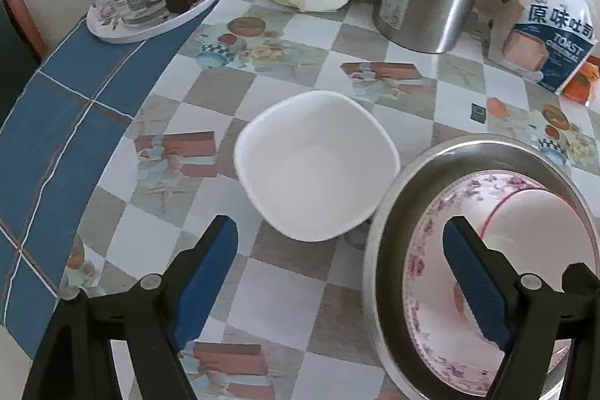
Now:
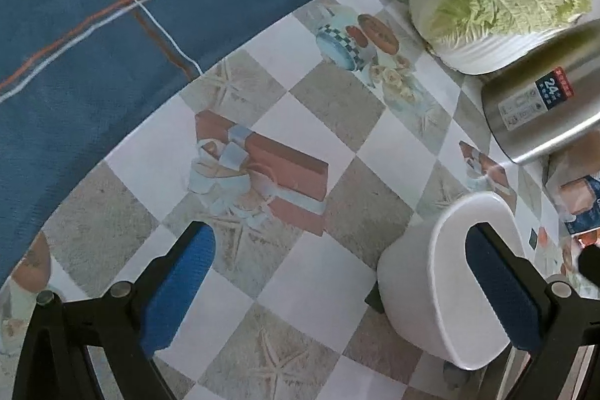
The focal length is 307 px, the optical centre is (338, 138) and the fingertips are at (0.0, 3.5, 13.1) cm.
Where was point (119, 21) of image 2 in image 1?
[88, 115]
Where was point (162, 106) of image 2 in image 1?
[117, 146]
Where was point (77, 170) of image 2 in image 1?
[86, 196]
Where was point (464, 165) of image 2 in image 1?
[349, 80]
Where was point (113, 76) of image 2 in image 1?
[92, 144]
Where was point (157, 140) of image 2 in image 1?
[118, 163]
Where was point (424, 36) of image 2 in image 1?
[286, 4]
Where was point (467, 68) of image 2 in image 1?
[328, 5]
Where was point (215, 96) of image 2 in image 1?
[142, 126]
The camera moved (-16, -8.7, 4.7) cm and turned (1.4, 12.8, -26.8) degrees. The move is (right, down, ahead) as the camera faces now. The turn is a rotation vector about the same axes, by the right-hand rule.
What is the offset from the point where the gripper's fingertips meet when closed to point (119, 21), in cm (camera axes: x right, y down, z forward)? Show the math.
Same point in image 1: (88, 115)
Lens distortion: too large to triangulate
Depth by eye ≈ 16.4 cm
Right of the camera ≈ -15.5 cm
Down from the camera ≈ -8.3 cm
Offset = (right, down, depth) − fingertips = (-15.5, -8.3, 16.4) − (0.0, 3.5, 13.1) = (-15.5, -11.8, 3.3) cm
Would the fingertips close on that exact spot? no
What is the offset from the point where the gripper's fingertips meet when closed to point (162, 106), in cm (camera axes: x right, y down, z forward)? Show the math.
Same point in image 1: (117, 146)
Lens distortion: too large to triangulate
Depth by eye ≈ 16.2 cm
Right of the camera ≈ -10.6 cm
Down from the camera ≈ -1.9 cm
Offset = (right, down, depth) − fingertips = (-10.6, -1.9, 16.2) − (0.0, 3.5, 13.1) = (-10.6, -5.4, 3.1) cm
Would the fingertips close on that exact spot? no
